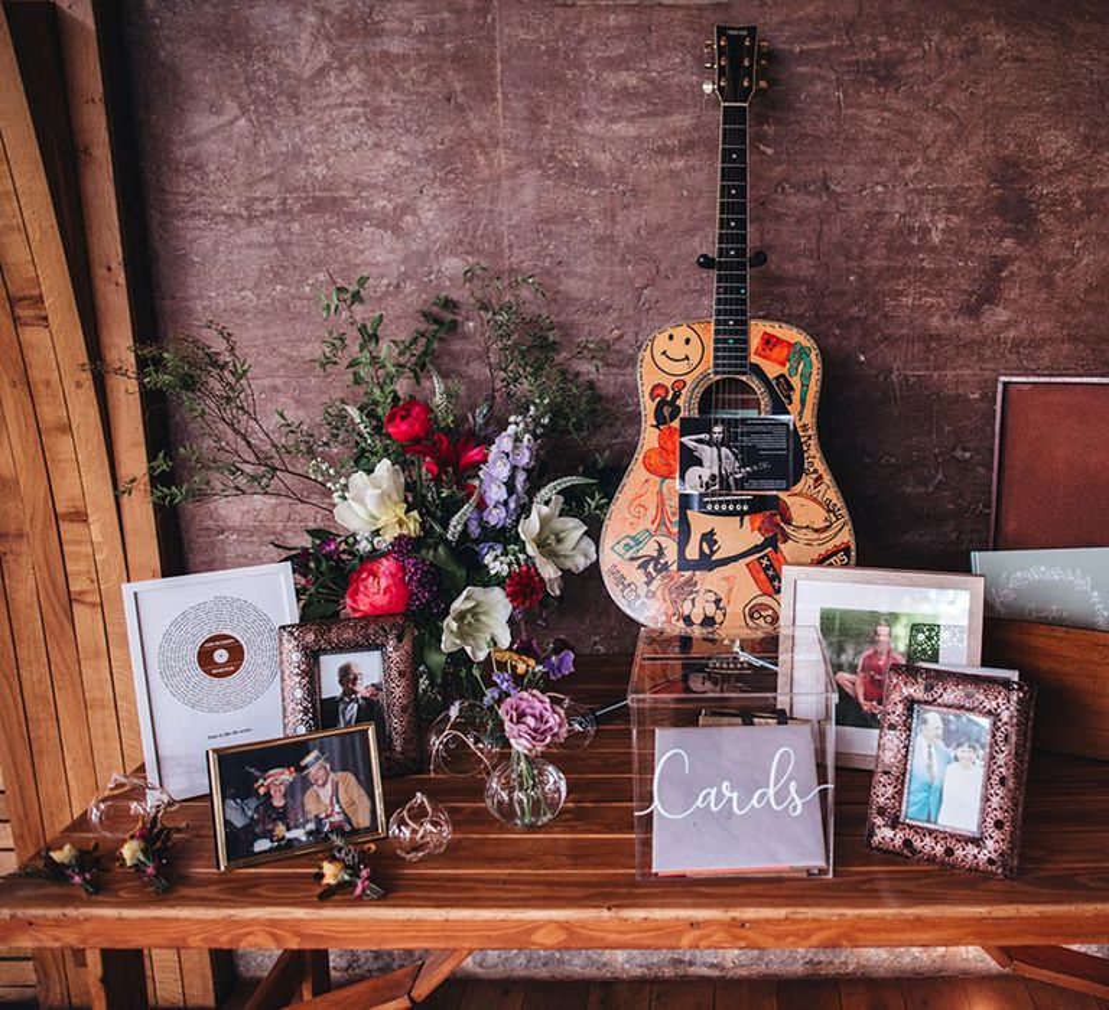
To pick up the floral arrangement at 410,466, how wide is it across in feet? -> Around 2.5 feet across.
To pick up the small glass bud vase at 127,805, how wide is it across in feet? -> Around 0.3 feet across.
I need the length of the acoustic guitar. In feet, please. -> Around 3.2 feet long.
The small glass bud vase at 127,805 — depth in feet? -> Estimated at 5.0 feet.
